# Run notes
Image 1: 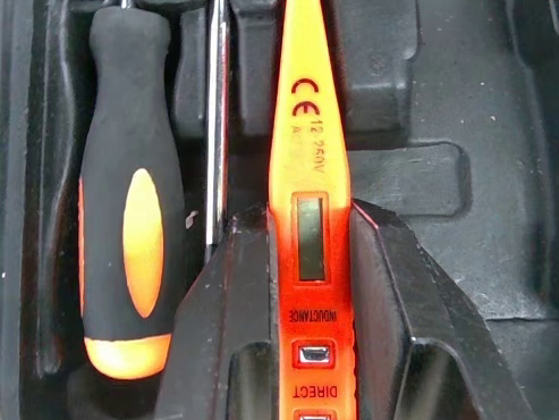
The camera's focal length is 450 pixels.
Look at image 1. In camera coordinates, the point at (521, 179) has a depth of 4 inches.
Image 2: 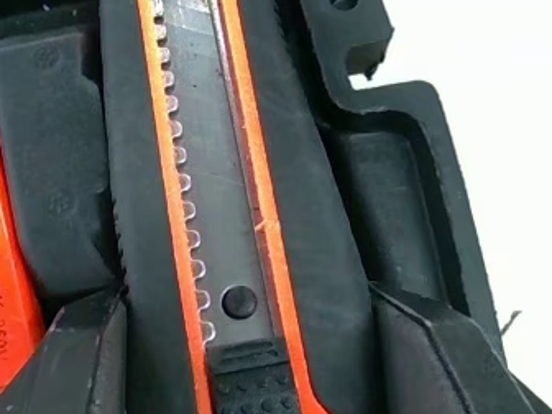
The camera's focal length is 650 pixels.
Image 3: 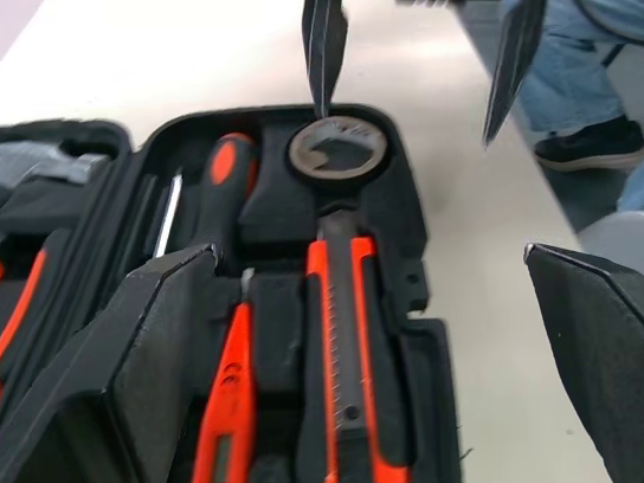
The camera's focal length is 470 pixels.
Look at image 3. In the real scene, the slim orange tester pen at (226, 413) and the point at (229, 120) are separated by 7 inches, point to point.
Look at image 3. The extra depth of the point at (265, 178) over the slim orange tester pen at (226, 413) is 3 inches.
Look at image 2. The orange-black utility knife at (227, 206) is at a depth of 4 inches.
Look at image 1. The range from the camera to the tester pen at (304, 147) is 4 inches.
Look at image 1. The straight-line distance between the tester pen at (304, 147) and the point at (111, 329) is 2 inches.
